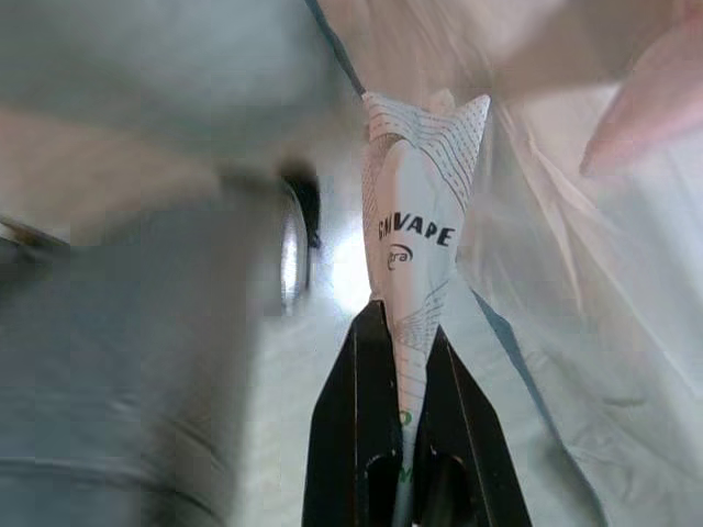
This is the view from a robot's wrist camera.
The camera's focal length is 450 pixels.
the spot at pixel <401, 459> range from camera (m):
0.067
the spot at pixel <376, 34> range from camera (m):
0.368
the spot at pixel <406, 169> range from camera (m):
0.094
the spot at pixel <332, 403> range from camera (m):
0.071
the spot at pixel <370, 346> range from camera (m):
0.078
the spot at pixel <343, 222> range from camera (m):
0.622
